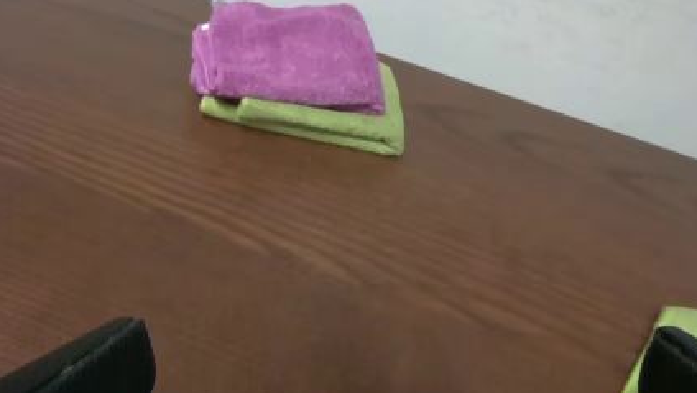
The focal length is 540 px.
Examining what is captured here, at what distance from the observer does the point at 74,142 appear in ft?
1.252

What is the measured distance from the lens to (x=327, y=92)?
432 millimetres

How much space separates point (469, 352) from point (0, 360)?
23.2 centimetres

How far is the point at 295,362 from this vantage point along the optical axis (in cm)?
28.3

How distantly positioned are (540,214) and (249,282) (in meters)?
0.244

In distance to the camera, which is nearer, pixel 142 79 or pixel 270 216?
pixel 270 216

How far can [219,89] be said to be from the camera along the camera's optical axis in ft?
1.351

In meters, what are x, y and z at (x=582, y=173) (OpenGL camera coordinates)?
(0.227, 0.022, -0.499)

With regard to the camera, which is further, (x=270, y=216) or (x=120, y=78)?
(x=120, y=78)

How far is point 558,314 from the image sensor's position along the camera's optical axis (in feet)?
1.137

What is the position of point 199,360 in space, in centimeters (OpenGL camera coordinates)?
(-7.2, -8.0, -27.4)

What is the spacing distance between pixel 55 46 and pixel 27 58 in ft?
0.098

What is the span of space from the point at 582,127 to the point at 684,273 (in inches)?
8.74

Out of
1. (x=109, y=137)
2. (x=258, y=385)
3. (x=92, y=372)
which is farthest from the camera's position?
(x=109, y=137)

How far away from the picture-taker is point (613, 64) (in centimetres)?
57.8

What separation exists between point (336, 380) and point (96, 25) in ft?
1.394

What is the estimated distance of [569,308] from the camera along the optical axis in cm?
35.3

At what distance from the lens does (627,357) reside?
32.9cm

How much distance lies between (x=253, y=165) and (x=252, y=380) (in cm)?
17.5

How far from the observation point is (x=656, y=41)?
21.73 inches

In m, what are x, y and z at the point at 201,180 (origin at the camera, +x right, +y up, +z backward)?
(-0.101, 0.012, -0.380)

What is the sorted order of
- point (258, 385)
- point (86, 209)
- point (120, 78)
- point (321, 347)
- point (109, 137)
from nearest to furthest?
point (258, 385), point (321, 347), point (86, 209), point (109, 137), point (120, 78)

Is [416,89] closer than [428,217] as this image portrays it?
No
